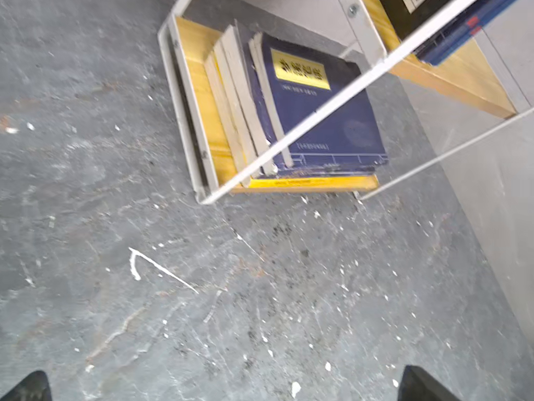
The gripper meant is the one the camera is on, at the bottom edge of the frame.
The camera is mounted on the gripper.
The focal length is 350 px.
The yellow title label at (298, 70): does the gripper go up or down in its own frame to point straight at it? You'd move up.
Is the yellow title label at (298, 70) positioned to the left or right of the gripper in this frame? I'm going with right.
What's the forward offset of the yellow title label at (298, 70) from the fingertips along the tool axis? That'd be 31.5 cm.
